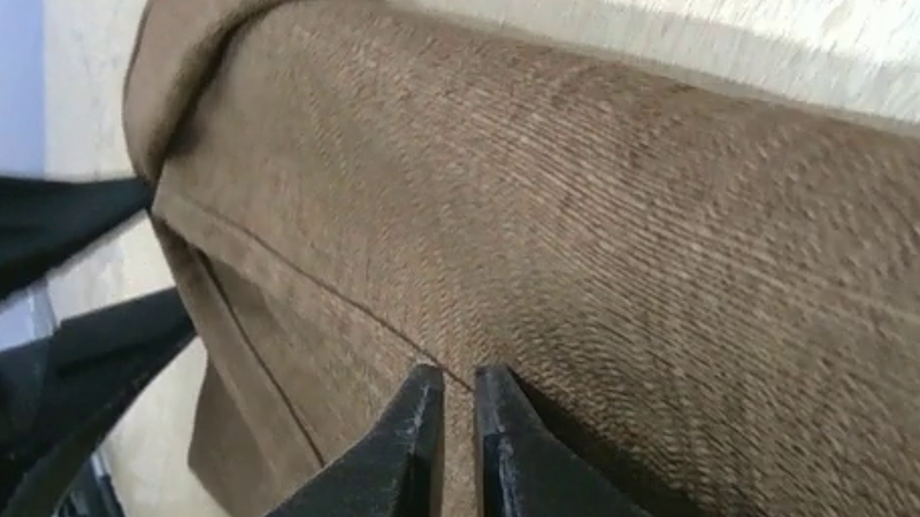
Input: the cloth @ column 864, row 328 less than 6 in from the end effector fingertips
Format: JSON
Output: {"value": true}
